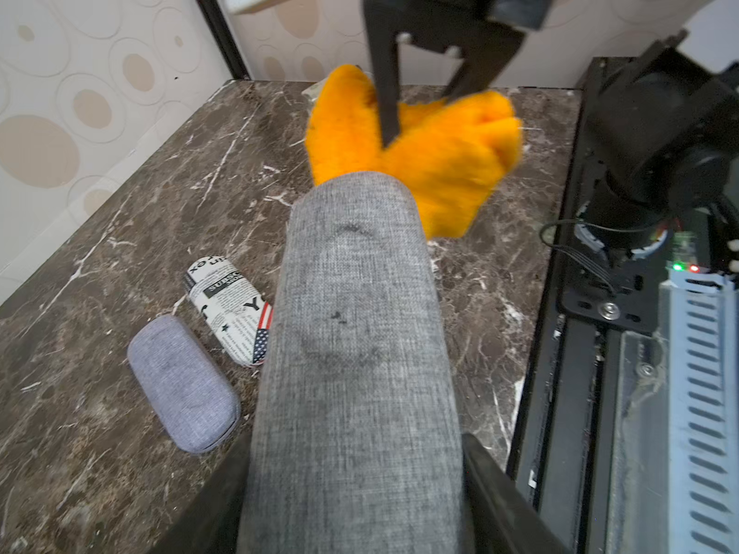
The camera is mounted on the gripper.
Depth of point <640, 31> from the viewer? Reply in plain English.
The estimated depth of point <640, 31> from the camera is 441 millimetres.
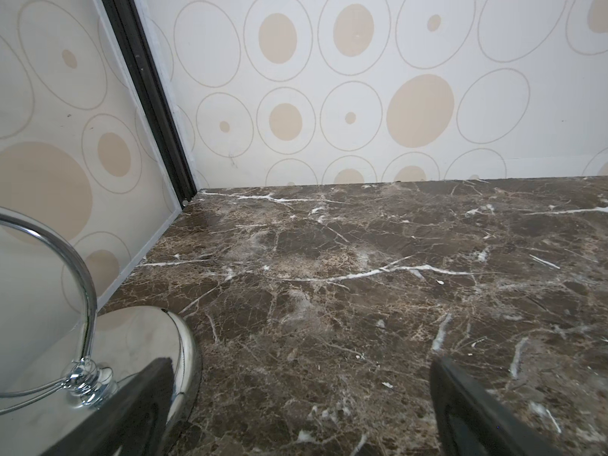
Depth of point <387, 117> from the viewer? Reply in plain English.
The estimated depth of point <387, 117> from the camera is 432 millimetres.
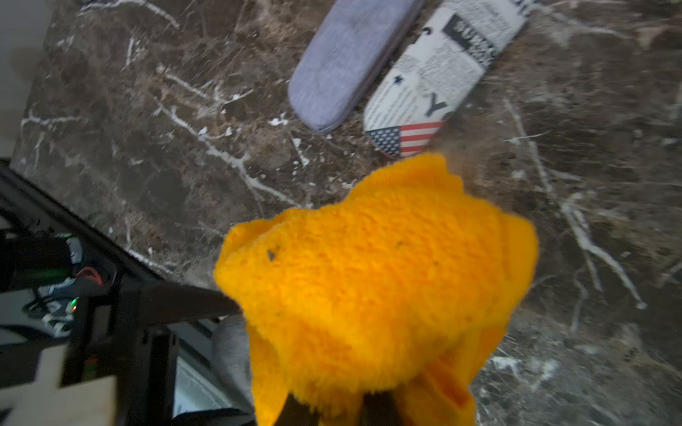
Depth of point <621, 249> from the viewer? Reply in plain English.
The estimated depth of point <621, 249> from the camera is 175 millimetres.
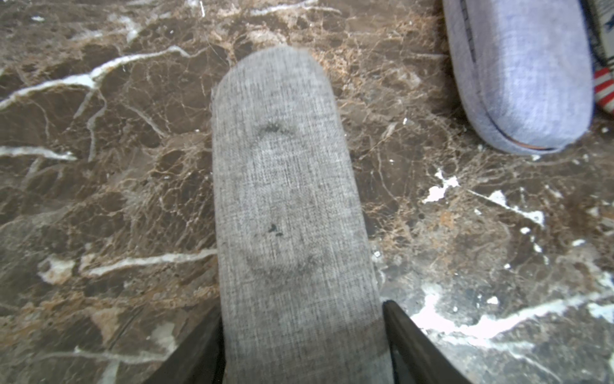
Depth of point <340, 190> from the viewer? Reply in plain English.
The estimated depth of point <340, 190> from the camera is 84 millimetres.
